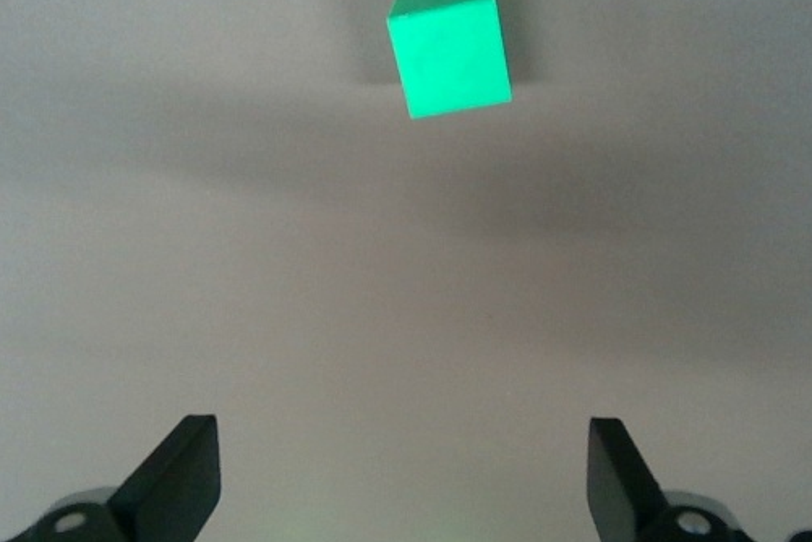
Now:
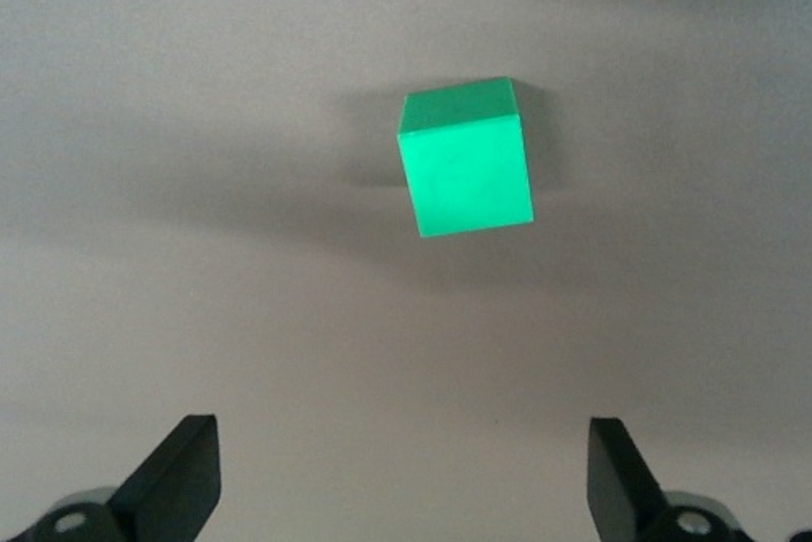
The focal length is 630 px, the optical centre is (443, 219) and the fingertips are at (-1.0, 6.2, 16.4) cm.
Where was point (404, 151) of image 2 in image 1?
[393, 35]
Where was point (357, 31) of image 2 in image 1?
out of view
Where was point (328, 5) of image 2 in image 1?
out of view
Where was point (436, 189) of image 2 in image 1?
[424, 69]
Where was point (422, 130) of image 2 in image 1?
[409, 14]
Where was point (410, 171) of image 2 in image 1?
[399, 53]
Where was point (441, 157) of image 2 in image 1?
[426, 39]
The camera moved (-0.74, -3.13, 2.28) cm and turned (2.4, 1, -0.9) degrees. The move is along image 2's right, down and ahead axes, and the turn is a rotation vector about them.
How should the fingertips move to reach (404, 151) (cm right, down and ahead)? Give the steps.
In image 1: (393, 35)
Lens distortion: small
With the camera's turn undone = (393, 35) rotated by (-2.4, -1, 0.9) degrees = (385, 62)
Shift in y = 62 - 151 = -89 px
Pixels from centre = 62 - 219 = -157 px
Depth = (focal length * move down - pixels from centre * move ahead) / shift = (630 * (-3.13) - (-157) * 2.28) / (-89) = (-1971.9 - (-357.96)) / (-89) = -1613.94 / (-89) = 18.1 cm
Right of the camera = (x - centre x) * depth / focal length = (404 - 443) * 18.1 / 630 = -1.1 cm
Down from the camera = (y - centre y) * depth / focal length = (151 - 219) * 18.1 / 630 = -2.0 cm
From the fingertips = (right, down, depth) - fingertips = (-1.1, -2.0, 18.1) - (-1.0, 6.2, 16.4) = (-0.1, -8.2, 1.7) cm
Would the fingertips close on that exact spot? no
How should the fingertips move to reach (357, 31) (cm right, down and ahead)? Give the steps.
In image 1: out of view, so can't triangulate
Depth ~ 19.6 cm
Right of the camera = (x - centre x) * depth / focal length = (357 - 443) * 19.6 / 630 = -2.7 cm
Down from the camera = (y - centre y) * depth / focal length = (31 - 219) * 19.6 / 630 = -5.8 cm
From the fingertips = (right, down, depth) - fingertips = (-2.7, -5.8, 19.6) - (-1.0, 6.2, 16.4) = (-1.7, -12.0, 3.2) cm
Would the fingertips close on that exact spot? no
